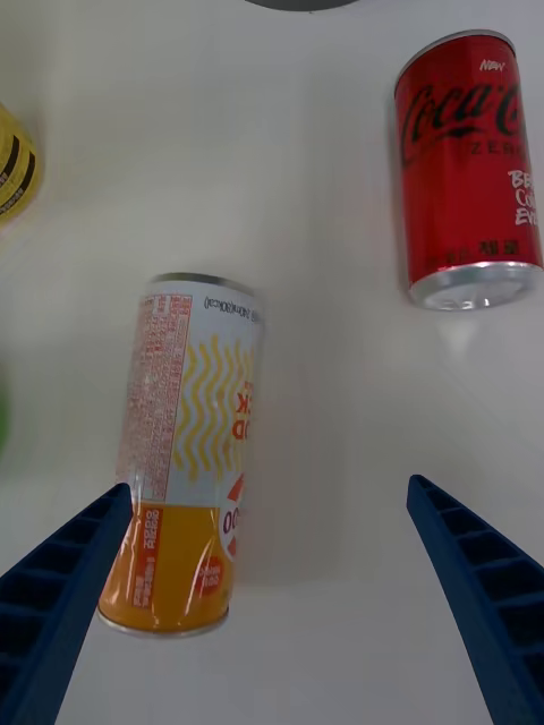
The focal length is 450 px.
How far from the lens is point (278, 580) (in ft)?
0.660

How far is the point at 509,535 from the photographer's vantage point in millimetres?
197

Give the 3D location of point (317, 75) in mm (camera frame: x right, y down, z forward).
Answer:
(26, -157, 240)

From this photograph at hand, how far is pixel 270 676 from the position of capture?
195 millimetres

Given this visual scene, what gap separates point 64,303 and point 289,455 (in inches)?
5.47

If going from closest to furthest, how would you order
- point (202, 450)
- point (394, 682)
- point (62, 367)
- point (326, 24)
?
1. point (202, 450)
2. point (394, 682)
3. point (62, 367)
4. point (326, 24)

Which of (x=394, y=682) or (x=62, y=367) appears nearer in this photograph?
(x=394, y=682)

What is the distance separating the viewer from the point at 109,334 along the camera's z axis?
0.224 metres

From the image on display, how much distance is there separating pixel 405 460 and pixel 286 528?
0.063 m

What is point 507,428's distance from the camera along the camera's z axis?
205mm

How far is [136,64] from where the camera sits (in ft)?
0.815

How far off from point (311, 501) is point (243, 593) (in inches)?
2.03

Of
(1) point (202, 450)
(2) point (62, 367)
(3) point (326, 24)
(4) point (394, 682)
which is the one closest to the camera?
(1) point (202, 450)

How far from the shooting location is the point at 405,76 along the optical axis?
7.72 inches

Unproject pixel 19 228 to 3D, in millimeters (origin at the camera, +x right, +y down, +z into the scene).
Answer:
(-135, -73, 237)

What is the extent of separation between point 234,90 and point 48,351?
0.172m

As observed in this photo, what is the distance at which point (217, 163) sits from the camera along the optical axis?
235 mm

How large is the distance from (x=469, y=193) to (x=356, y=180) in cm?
7.2

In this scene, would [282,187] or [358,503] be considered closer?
[358,503]

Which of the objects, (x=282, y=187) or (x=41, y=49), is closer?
(x=282, y=187)

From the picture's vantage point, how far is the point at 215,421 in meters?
0.167

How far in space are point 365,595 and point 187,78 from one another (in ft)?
0.921

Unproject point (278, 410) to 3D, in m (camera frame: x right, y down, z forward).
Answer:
(0.004, 0.023, 0.213)
